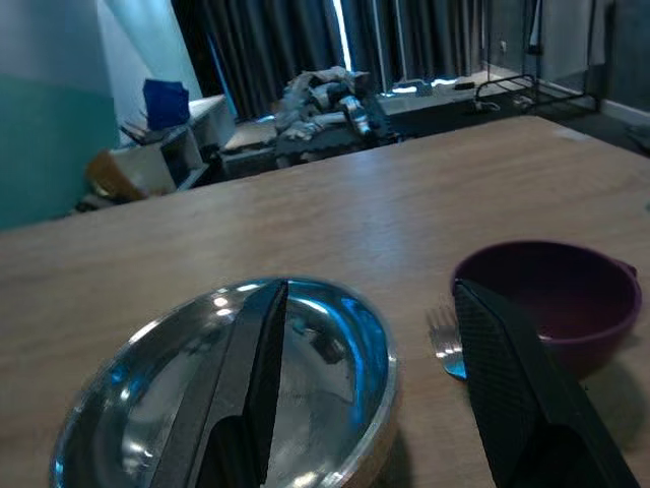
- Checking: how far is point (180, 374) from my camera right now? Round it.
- About 23 cm.
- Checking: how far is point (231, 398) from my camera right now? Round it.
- About 7 cm.
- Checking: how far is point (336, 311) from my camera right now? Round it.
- About 23 cm.
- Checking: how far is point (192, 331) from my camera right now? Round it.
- About 24 cm.
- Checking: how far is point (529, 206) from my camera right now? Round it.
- About 40 cm.
